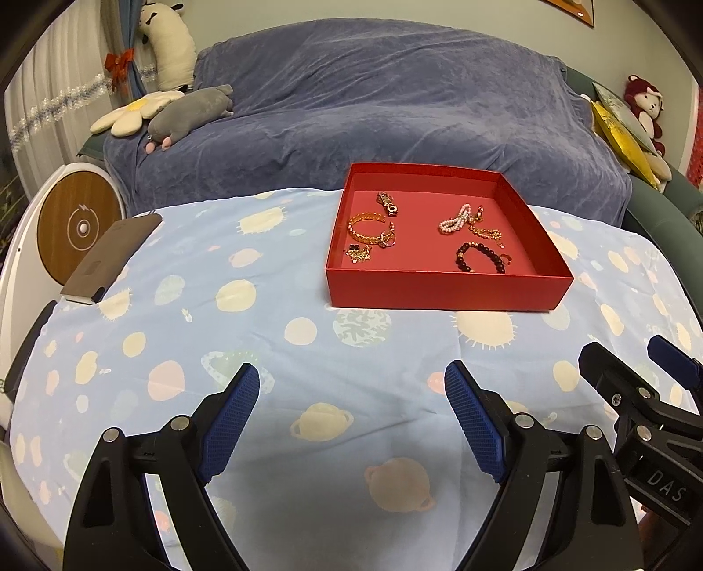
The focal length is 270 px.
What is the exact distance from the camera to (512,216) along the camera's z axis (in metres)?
0.33

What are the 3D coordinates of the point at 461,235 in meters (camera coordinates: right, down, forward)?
(0.139, -0.077, 0.325)

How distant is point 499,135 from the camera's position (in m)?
0.70

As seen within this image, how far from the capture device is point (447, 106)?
84.9cm

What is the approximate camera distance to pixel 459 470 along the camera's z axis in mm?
153

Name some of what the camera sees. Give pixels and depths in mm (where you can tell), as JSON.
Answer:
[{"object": "dark bead bracelet", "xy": [481, 257]}, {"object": "black clover charm", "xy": [357, 254], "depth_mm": 304}, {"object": "pale blue cloth", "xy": [264, 316], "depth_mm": 250}, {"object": "gold chain bracelet", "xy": [367, 229]}, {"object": "shallow red box", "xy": [444, 292], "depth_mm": 229}, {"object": "pearl bracelet", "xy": [457, 221]}]

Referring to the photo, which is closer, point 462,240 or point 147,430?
point 147,430

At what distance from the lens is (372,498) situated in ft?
0.47

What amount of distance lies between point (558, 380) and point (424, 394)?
135mm

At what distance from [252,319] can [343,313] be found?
0.09 m

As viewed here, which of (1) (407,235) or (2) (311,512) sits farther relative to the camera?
(1) (407,235)

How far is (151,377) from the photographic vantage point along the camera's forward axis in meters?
0.20

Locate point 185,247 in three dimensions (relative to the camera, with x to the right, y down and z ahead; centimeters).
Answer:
(-24.0, -6.8, 33.2)

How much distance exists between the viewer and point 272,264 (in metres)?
0.30

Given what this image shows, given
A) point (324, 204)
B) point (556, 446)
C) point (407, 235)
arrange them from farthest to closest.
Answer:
point (324, 204) > point (407, 235) > point (556, 446)

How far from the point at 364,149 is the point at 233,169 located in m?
0.43

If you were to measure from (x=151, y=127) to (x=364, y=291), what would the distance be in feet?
3.92

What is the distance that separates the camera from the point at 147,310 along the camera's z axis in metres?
0.26
